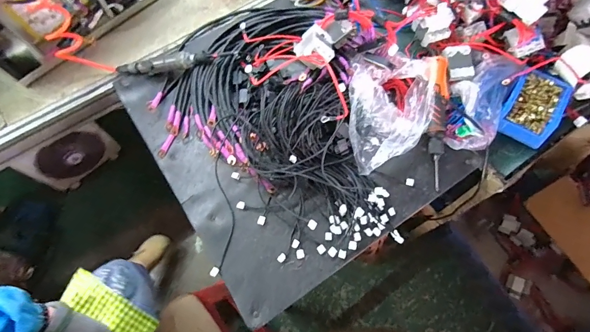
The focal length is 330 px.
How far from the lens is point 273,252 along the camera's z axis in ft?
2.306

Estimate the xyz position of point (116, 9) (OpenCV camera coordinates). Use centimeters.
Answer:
(-50.5, -44.2, 93.7)

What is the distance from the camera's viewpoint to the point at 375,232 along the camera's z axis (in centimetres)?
67.9

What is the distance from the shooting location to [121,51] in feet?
3.179

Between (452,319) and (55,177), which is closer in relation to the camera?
(452,319)

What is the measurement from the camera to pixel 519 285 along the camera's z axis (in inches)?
50.88

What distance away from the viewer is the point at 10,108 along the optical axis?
904 millimetres

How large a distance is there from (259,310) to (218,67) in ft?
1.859

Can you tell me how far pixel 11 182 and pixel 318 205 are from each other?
176.9cm

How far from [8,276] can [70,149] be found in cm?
57.0

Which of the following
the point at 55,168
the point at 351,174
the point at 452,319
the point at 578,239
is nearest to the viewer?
the point at 351,174

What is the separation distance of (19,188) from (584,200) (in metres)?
2.478

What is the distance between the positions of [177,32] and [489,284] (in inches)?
56.86

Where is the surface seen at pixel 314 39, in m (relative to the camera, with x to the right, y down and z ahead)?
(0.044, -0.287, 0.749)

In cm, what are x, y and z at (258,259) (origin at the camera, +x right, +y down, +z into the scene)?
(-7.6, 19.6, 70.1)

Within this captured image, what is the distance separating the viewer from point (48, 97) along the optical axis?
91.0 centimetres

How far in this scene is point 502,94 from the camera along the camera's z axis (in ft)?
2.452

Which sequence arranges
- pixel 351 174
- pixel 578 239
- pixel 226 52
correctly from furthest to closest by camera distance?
pixel 578 239
pixel 226 52
pixel 351 174

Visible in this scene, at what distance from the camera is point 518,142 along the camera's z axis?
748 millimetres

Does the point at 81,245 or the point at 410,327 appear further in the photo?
the point at 81,245

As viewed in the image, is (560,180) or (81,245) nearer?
(560,180)

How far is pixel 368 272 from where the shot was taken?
54.97 inches

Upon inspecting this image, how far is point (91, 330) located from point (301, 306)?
0.998 meters
